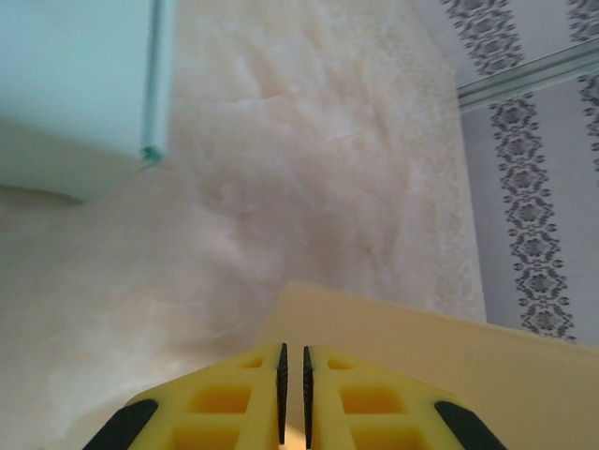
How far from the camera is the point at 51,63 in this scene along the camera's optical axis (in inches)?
3.36

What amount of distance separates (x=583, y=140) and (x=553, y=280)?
0.756 ft

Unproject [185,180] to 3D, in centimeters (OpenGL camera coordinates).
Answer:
(-4.7, 2.1, -16.3)

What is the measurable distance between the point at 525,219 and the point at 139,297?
0.663 meters

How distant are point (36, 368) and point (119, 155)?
70mm

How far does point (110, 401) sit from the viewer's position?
0.408 ft

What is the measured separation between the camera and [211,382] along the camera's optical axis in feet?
0.232

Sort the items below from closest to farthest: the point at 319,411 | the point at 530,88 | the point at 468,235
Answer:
the point at 319,411, the point at 468,235, the point at 530,88

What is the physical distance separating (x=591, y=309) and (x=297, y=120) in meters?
0.580

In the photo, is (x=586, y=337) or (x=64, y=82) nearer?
(x=64, y=82)

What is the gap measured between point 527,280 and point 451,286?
0.828 feet

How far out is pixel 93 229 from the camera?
0.128 meters

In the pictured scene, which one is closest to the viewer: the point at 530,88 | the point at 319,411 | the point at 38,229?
the point at 319,411

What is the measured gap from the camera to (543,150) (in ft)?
2.027

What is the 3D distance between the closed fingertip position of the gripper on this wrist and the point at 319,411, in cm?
3.3

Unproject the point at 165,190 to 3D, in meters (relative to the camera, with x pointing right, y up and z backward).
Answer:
(-0.053, 0.016, -0.154)

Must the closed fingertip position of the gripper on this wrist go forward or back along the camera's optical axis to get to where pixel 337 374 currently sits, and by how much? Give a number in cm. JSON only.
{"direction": "back", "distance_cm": 2.1}

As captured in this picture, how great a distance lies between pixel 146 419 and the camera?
5.8cm

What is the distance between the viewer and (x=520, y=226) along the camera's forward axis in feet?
2.046

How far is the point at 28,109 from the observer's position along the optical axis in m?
0.081

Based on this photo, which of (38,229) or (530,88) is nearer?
(38,229)

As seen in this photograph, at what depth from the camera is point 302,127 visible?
242 millimetres

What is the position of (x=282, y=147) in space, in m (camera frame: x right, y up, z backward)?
(-0.007, 0.048, -0.221)

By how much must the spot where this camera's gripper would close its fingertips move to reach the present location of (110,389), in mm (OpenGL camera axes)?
(-63, -21, -32)

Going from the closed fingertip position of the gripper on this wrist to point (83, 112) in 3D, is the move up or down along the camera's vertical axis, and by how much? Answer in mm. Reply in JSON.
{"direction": "up", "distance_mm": 63}

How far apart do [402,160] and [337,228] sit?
0.532ft

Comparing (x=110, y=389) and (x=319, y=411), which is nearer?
(x=319, y=411)
